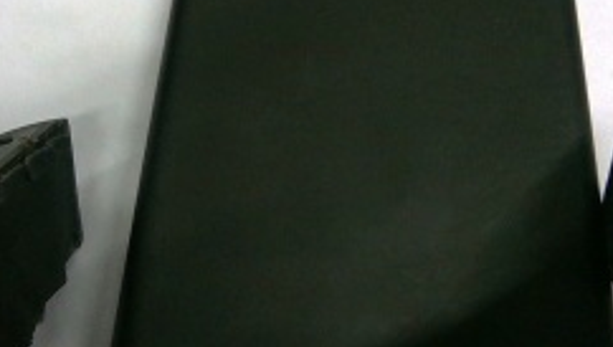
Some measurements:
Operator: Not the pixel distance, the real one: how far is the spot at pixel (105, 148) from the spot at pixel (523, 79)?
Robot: 76 mm
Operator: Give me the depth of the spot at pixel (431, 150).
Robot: 85 mm
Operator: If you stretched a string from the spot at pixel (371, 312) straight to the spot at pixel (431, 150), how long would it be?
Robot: 26 mm
